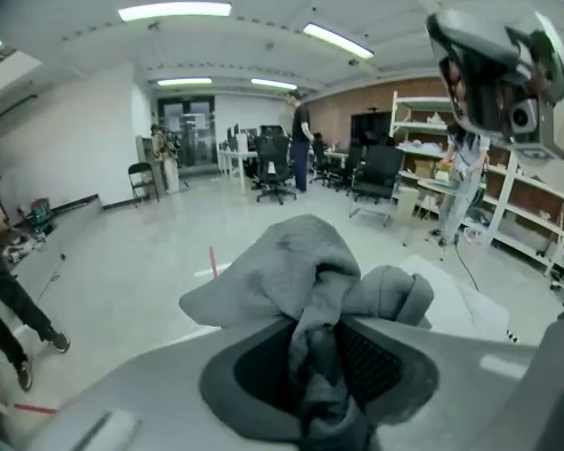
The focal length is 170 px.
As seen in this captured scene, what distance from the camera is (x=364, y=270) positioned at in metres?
1.253

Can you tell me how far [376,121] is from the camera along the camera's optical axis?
2814 millimetres

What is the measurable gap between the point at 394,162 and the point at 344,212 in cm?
97.8

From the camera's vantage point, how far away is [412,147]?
2158 mm

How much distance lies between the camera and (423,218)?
2.107 metres

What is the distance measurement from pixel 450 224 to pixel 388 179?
934 millimetres

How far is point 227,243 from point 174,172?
2932 millimetres

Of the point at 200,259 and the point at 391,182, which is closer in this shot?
the point at 200,259

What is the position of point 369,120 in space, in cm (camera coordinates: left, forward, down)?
(-174.3, 295.7, -222.9)

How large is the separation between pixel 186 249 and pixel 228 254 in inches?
18.08

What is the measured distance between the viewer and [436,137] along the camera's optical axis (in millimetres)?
2023

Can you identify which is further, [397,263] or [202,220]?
[202,220]

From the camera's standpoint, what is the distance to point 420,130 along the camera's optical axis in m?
2.145

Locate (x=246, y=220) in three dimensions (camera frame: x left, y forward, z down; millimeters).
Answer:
(451, 2167, -57)

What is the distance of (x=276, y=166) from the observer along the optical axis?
8.303 ft

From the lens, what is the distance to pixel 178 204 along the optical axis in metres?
2.853

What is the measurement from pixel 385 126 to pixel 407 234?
7.525ft

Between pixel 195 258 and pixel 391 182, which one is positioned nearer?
pixel 195 258

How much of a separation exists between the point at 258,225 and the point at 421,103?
3.184 m

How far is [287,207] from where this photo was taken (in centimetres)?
259.7

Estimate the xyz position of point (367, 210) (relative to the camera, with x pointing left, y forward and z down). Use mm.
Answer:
(-1286, 2399, -232)
